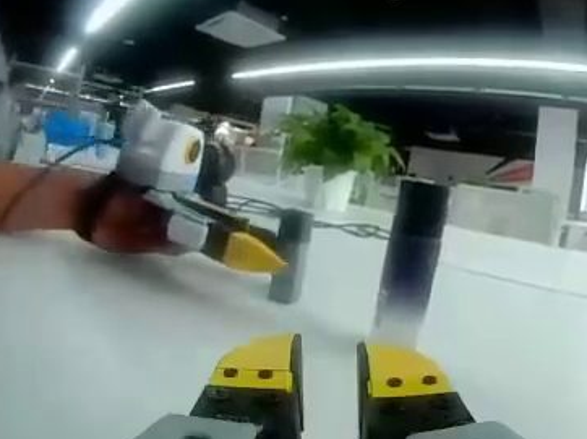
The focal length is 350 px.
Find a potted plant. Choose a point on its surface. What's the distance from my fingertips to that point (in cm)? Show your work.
Where the fingertips would meet: at (372, 313), depth ≈ 12.8 cm
Potted plant: at (336, 144), depth ≈ 97.1 cm
Forward = object depth - fingertip depth = 97.1 - 12.8 = 84.3 cm
Right of the fingertips ≈ -3.2 cm
Down from the fingertips ≈ -13.5 cm
Total distance = sqrt(forward^2 + right^2 + down^2) = sqrt(84.3^2 + (-3.2)^2 + (-13.5)^2) = 85.4 cm
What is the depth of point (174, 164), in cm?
27.8
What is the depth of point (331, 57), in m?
4.19
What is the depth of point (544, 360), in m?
0.21
